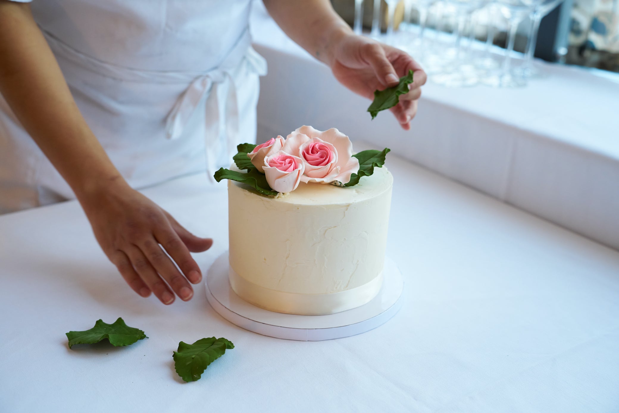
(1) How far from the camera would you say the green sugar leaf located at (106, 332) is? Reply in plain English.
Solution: The depth is 967mm.
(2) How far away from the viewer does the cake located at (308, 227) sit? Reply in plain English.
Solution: Around 938mm.
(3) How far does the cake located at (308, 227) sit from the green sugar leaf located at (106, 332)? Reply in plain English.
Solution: 259mm
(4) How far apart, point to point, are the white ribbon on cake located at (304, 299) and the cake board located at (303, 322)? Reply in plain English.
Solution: It comes to 26mm.
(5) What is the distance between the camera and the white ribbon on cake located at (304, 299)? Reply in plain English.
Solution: About 984mm.
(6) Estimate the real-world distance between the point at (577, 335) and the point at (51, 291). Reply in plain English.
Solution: Somewhere around 640mm.
